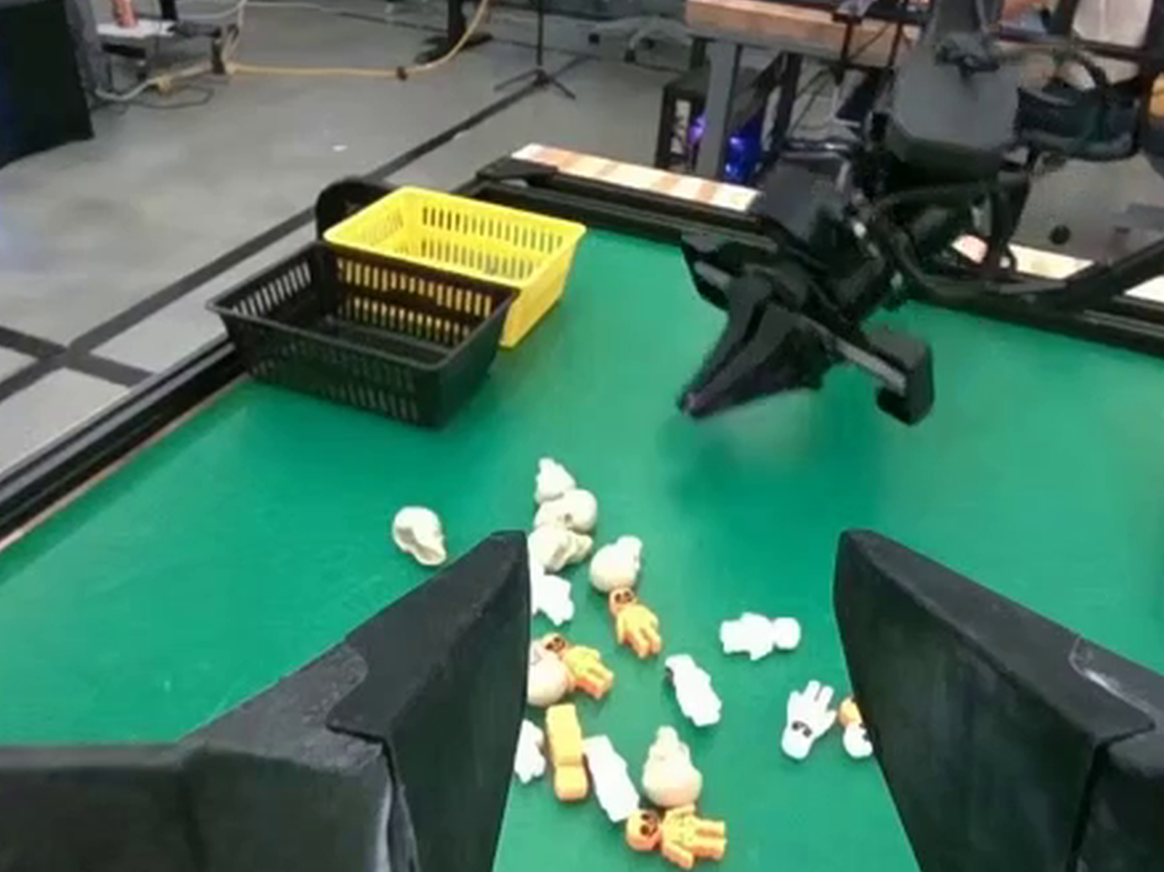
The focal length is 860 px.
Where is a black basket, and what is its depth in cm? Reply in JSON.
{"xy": [422, 327], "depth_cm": 57.1}
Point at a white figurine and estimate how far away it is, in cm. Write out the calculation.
Pixel: (693, 685)
Edge pixels: (678, 656), (708, 723)
Size in pixels = √((708 - 678)² + (723 - 656)²) = 73 px
Actual size ≈ 3.0 cm
Depth = focal length × actual size / size in pixels = 860 × 3.0 / 73 = 35.3 cm
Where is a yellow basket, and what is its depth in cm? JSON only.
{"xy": [486, 242], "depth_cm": 64.8}
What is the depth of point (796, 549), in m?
0.44
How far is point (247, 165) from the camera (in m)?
2.83
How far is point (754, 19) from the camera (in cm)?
182.9
